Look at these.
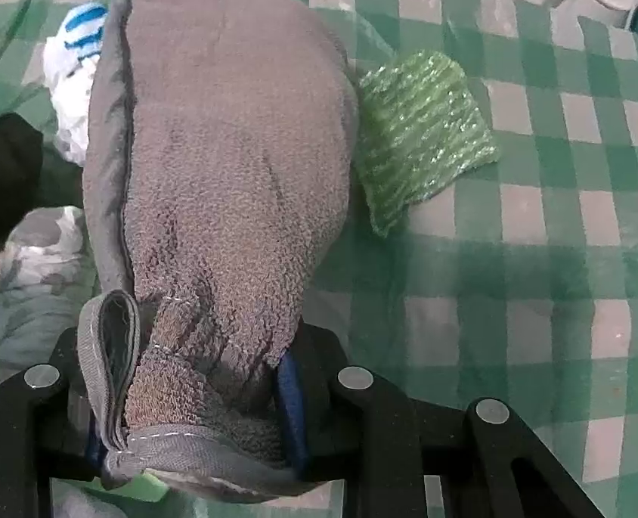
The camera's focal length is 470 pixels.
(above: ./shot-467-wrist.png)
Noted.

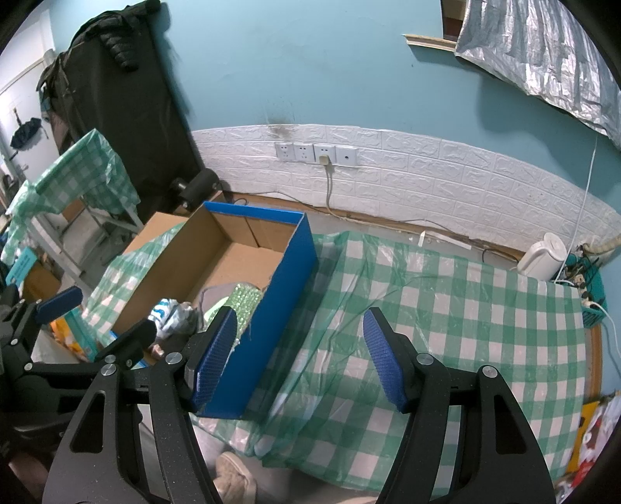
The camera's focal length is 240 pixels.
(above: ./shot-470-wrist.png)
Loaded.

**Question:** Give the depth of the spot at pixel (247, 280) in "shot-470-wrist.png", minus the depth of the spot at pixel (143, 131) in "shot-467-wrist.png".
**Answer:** 30.7 cm.

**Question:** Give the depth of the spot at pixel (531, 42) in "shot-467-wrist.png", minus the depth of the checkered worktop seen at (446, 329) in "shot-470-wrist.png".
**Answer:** -4.2 cm.

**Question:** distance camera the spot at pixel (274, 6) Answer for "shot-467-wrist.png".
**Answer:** 16.6 cm.

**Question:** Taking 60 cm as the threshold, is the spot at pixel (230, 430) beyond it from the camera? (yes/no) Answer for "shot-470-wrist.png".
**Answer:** No.

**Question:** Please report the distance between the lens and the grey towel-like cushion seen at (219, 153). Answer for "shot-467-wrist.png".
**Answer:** 12.5 cm.

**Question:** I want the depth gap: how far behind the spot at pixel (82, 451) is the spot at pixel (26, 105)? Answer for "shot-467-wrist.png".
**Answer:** 15.6 cm.

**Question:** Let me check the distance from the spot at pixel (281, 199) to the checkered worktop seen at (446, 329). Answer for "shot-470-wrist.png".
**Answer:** 95.9 cm.

